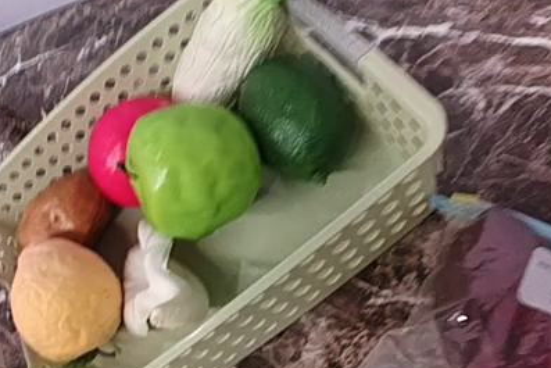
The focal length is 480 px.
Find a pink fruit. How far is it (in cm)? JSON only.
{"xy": [106, 153], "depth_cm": 29.0}
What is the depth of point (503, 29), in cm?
30.3
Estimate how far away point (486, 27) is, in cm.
30.9
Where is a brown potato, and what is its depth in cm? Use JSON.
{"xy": [72, 211], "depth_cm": 30.8}
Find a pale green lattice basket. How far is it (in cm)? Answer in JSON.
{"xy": [294, 274], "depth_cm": 21.1}
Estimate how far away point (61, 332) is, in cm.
25.7
